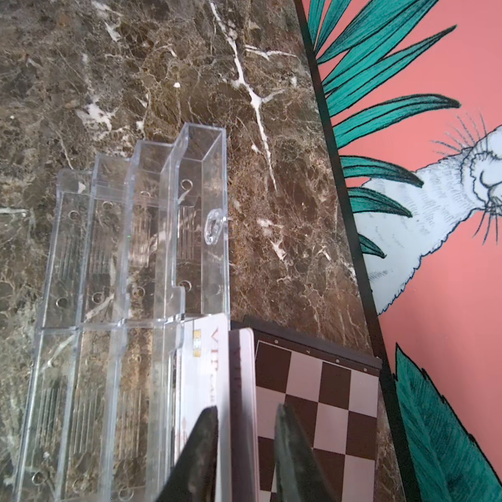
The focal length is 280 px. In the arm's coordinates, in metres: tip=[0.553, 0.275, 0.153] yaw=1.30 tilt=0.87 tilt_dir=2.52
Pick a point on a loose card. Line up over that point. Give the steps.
Loose card: pixel (242, 373)
Where the gripper would land: (176, 391)
Error right in the picture ~ 0.009 m
Error up in the picture ~ 0.014 m
Picture right, in the arm's axes = (cos(yaw), sin(yaw)) = (cos(1.30), sin(1.30)) = (0.267, 0.964)
Picture up, in the arm's axes = (-sin(yaw), cos(yaw)) = (-0.964, 0.267)
Move = error right * picture right + error up * picture up = 0.009 * (0.267, 0.964) + 0.014 * (-0.964, 0.267) = (-0.011, 0.012) m
Target = tip + move = (0.553, 0.275) + (-0.011, 0.012) = (0.542, 0.287) m
Length of the move = sqrt((-0.011)**2 + 0.012**2) = 0.016 m
Lined up before moving (within 0.02 m)? 0.016 < 0.02, so yes
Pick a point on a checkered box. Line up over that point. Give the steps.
Checkered box: pixel (316, 391)
Where the gripper would land: (176, 391)
Error right in the picture ~ 0.095 m
Error up in the picture ~ -0.001 m
Picture right, in the arm's axes = (cos(yaw), sin(yaw)) = (cos(1.30), sin(1.30)) = (0.267, 0.964)
Picture up, in the arm's axes = (-sin(yaw), cos(yaw)) = (-0.964, 0.267)
Move = error right * picture right + error up * picture up = 0.095 * (0.267, 0.964) + (-0.001) * (-0.964, 0.267) = (0.026, 0.091) m
Target = tip + move = (0.553, 0.275) + (0.026, 0.091) = (0.579, 0.366) m
Length of the move = sqrt(0.026**2 + 0.091**2) = 0.095 m
Lined up before moving (within 0.02 m)? 0.095 >= 0.02, so no
